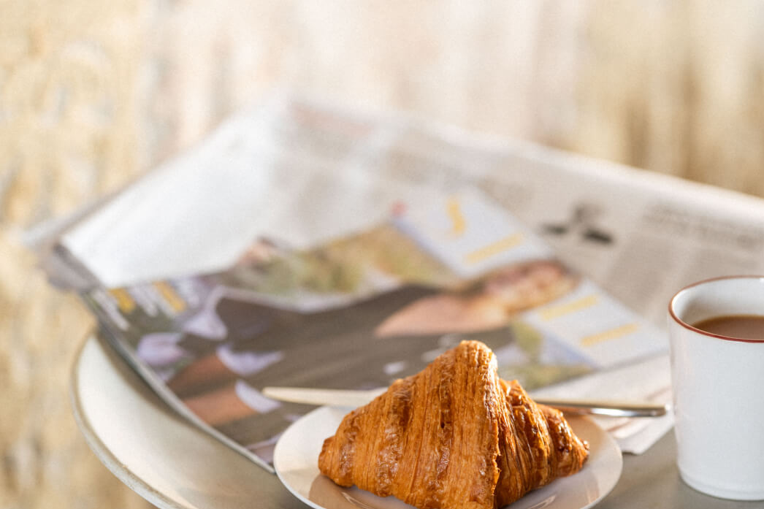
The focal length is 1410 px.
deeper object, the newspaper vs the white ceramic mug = newspaper
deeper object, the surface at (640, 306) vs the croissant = surface at (640, 306)
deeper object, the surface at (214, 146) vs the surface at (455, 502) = surface at (214, 146)
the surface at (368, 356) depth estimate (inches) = 29.6
